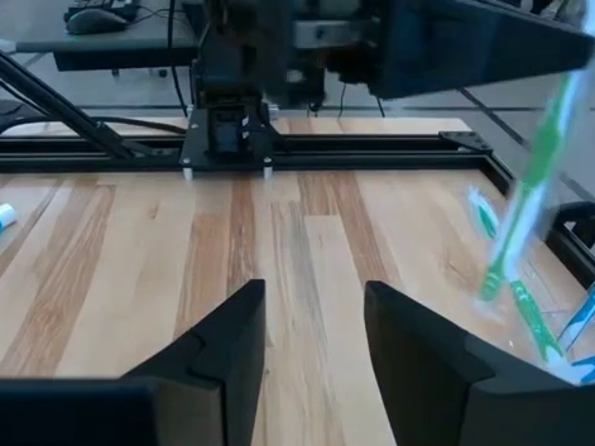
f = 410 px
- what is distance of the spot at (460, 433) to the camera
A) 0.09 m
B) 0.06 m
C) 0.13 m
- B
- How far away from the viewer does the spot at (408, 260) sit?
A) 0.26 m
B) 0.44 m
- B
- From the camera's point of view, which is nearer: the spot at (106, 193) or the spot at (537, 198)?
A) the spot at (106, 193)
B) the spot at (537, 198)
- B
